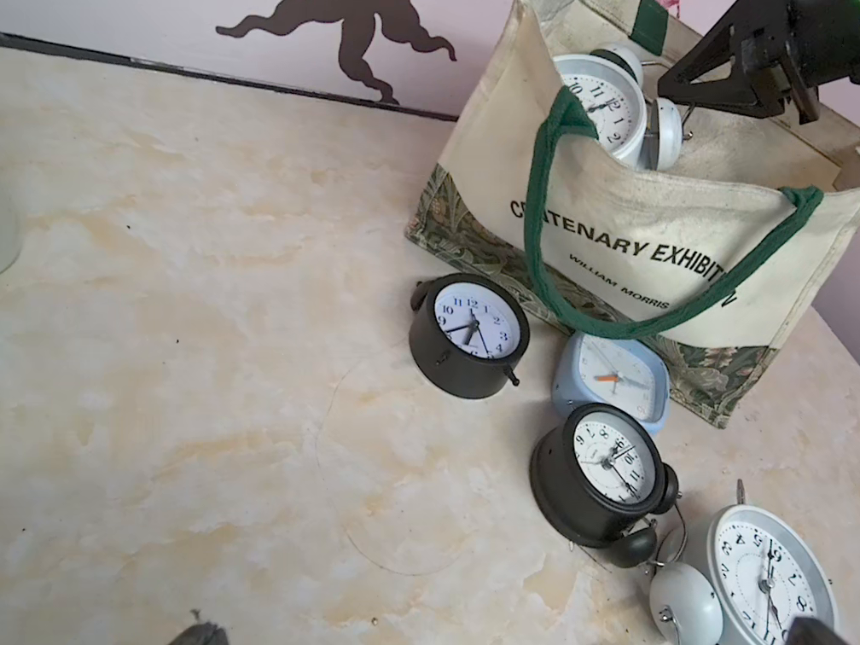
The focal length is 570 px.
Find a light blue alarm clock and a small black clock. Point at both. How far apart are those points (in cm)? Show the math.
Light blue alarm clock: at (618, 374), depth ≈ 47.6 cm
Small black clock: at (469, 328), depth ≈ 43.4 cm
Gap across the image ≈ 12.6 cm
Depth gap = 47.6 − 43.4 = 4.2 cm
Total distance = √(gap across the image² + depth gap²) = √(12.6² + 4.2²) = 13.3 cm
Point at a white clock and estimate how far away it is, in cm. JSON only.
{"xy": [640, 129], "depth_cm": 41.0}
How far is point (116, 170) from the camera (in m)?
0.421
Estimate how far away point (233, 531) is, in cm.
30.9
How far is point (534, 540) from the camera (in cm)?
38.4
